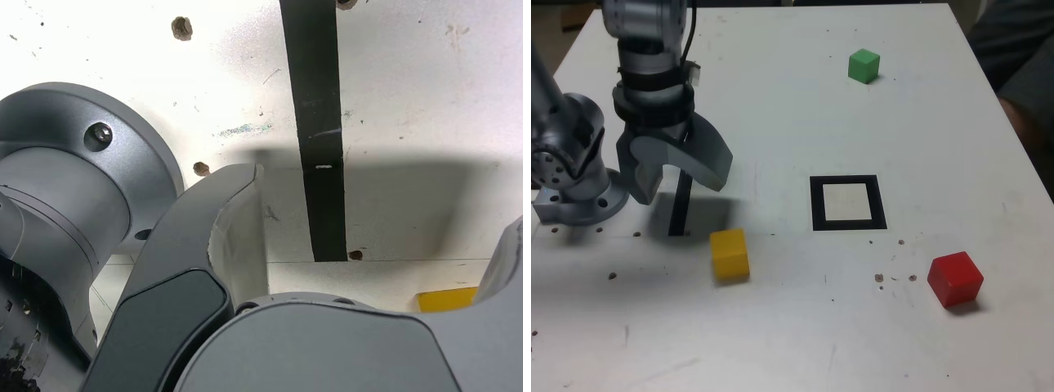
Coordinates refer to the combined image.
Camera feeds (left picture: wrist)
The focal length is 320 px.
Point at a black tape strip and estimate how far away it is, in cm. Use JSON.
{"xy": [318, 121], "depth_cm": 14.4}
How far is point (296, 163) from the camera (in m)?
0.158
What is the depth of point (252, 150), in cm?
15.7
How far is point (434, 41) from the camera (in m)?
0.119
